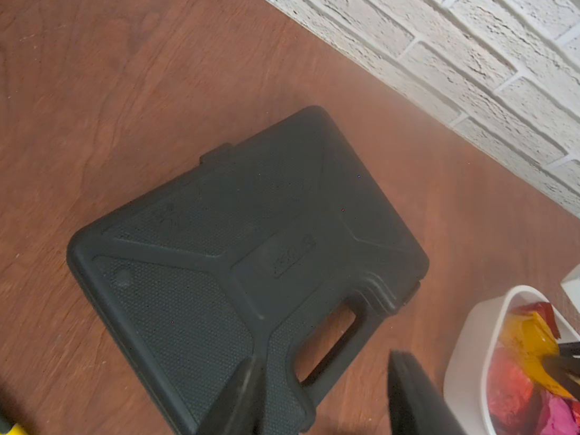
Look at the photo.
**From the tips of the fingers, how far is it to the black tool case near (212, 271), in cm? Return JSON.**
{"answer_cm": 16.9}

